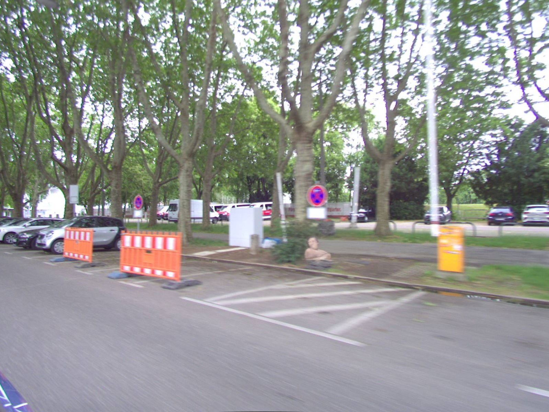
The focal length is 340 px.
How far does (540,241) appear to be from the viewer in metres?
13.7

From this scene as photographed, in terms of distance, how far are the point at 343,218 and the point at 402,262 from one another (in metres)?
2.31

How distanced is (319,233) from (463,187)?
95.1 ft

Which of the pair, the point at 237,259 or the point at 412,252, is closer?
the point at 237,259

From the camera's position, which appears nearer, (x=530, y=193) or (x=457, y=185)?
(x=530, y=193)

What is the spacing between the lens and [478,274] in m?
8.16

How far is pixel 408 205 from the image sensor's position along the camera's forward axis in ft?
118

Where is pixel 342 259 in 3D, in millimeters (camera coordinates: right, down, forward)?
(2236, 1719, 11399)

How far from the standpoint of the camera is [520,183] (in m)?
29.8

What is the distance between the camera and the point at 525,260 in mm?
10561

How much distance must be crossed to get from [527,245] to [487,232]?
822cm

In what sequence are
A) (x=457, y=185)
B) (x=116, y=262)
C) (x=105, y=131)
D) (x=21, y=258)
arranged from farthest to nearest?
(x=105, y=131)
(x=457, y=185)
(x=21, y=258)
(x=116, y=262)

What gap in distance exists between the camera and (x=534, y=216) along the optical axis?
25.4 meters

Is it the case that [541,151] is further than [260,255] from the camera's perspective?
Yes

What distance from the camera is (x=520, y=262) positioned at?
10294mm

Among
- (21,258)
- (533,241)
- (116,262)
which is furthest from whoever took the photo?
(533,241)

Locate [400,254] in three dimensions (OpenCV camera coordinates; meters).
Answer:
(4.49, 1.68, 12.38)

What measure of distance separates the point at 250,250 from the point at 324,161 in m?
29.2

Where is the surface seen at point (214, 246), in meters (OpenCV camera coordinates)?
(-2.81, 1.86, 16.02)

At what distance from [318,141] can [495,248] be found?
31.6 m

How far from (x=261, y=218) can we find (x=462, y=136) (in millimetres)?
26462

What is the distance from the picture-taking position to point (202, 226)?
25.9 meters

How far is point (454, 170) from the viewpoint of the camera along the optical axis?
3294 cm
